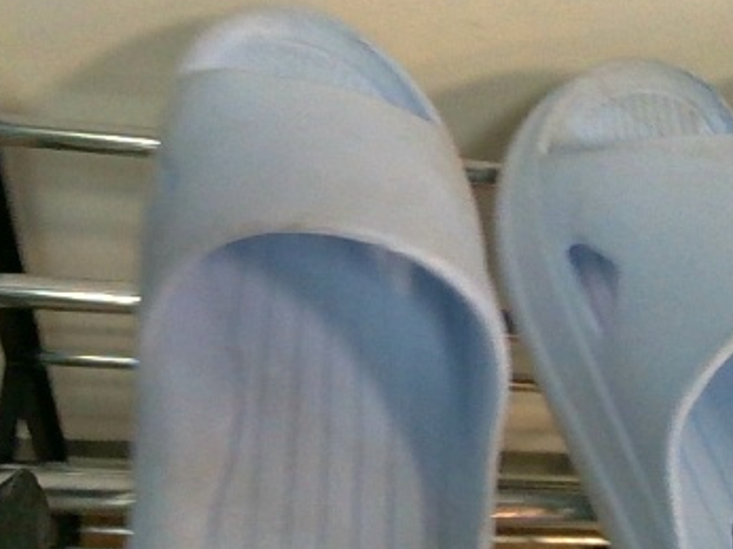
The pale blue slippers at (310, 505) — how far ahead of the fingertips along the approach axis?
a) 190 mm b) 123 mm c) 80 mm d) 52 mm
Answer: c
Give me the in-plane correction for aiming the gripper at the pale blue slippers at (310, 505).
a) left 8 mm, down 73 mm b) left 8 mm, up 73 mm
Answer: a
